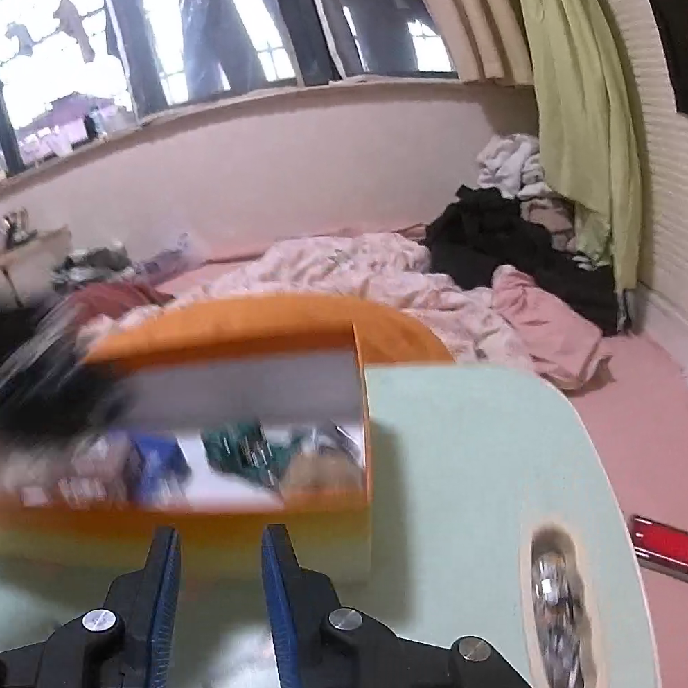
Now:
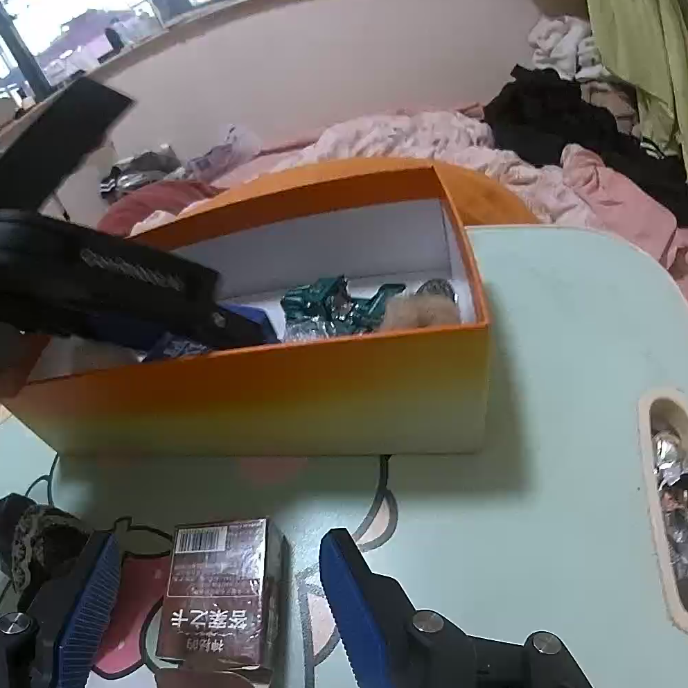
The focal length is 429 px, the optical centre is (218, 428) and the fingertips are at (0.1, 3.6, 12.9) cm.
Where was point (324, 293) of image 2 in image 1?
[239, 436]
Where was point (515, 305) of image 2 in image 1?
[415, 443]
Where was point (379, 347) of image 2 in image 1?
[275, 512]
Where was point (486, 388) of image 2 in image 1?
[369, 532]
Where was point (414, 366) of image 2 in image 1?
[307, 516]
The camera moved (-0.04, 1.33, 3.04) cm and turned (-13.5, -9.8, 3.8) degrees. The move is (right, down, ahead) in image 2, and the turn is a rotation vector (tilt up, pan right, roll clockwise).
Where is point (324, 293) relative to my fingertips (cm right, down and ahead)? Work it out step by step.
In image 1: (239, 436)
Lens distortion: too large to triangulate
Depth ≈ 20.1 cm
Right of the camera ≈ 5.2 cm
Down from the camera ≈ -6.7 cm
From the fingertips = (right, down, depth) − fingertips = (5.2, -6.7, 20.1) − (0.1, 3.6, 12.9) = (5.1, -10.3, 7.2) cm
Between the fingers? no
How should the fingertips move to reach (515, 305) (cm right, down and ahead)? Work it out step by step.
In image 1: (415, 443)
Lens distortion: too large to triangulate
Depth ≈ 17.8 cm
Right of the camera ≈ 15.5 cm
Down from the camera ≈ -6.5 cm
From the fingertips = (right, down, depth) − fingertips = (15.5, -6.5, 17.8) − (0.1, 3.6, 12.9) = (15.4, -10.1, 4.9) cm
Between the fingers? no
